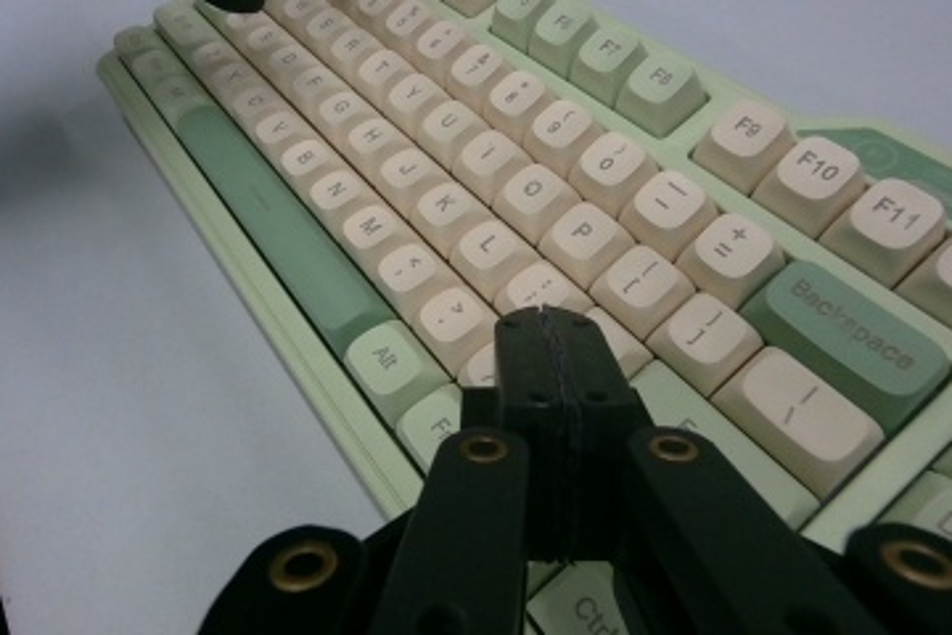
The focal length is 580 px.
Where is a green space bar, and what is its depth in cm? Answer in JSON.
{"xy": [337, 297], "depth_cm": 14.7}
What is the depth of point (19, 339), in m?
0.20
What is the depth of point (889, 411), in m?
0.11
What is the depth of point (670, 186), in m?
0.14
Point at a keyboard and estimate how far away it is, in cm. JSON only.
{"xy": [442, 165], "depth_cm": 16.8}
